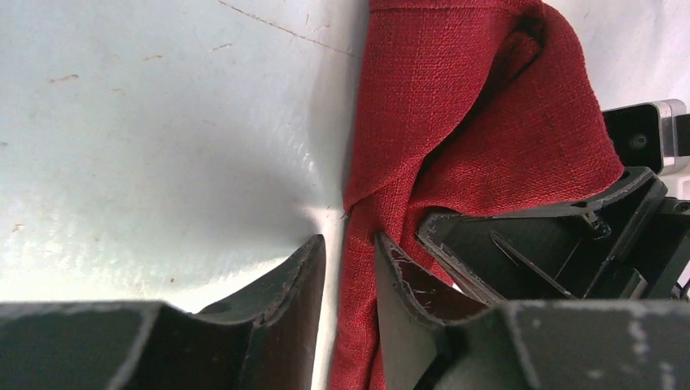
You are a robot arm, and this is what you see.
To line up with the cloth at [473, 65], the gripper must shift right.
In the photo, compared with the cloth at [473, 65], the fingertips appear lower.
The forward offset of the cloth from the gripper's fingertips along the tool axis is 2.1 centimetres.
